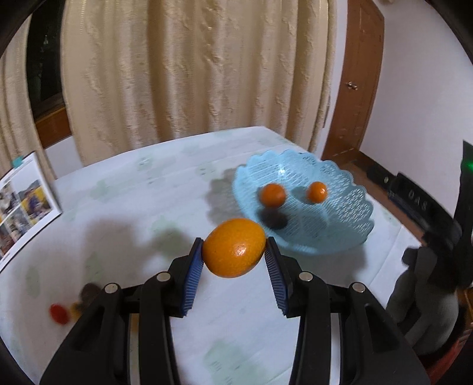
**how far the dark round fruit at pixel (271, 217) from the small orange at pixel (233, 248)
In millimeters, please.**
161

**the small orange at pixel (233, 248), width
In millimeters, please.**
42

